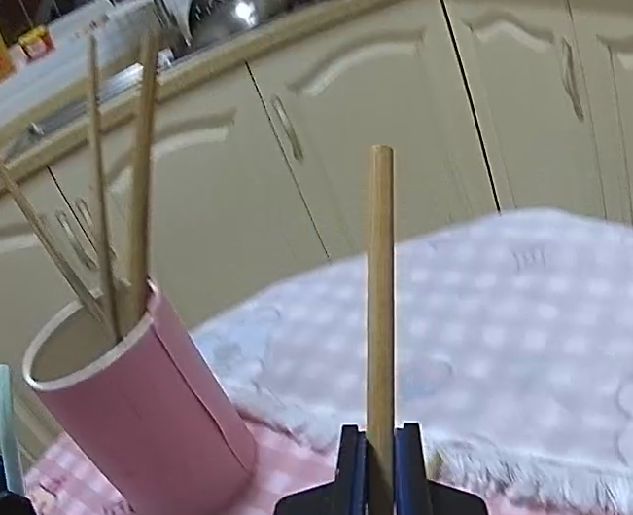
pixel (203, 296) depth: 126 centimetres
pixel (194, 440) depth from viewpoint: 28 centimetres
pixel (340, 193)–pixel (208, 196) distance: 28 centimetres
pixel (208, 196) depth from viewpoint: 119 centimetres
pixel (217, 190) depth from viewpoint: 119 centimetres
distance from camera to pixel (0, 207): 106 centimetres
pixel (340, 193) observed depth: 128 centimetres
